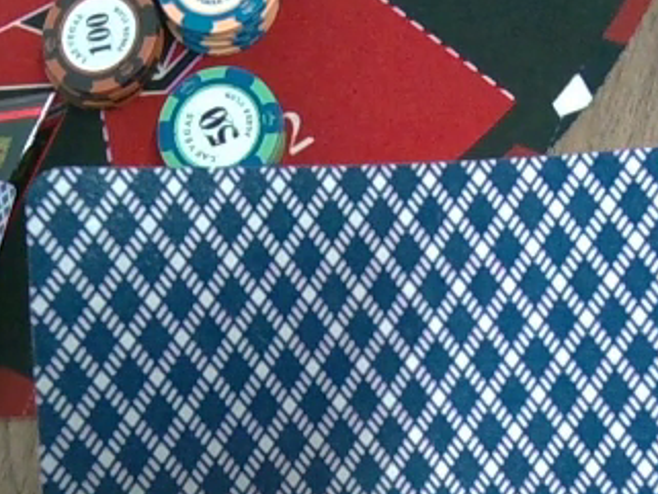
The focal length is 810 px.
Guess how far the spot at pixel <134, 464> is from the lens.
roughly 63 millimetres
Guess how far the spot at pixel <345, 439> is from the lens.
roughly 62 millimetres
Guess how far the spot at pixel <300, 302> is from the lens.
roughly 64 millimetres
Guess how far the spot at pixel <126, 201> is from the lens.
roughly 66 millimetres
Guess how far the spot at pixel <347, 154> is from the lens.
roughly 260 millimetres
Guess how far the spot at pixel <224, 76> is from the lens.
roughly 265 millimetres
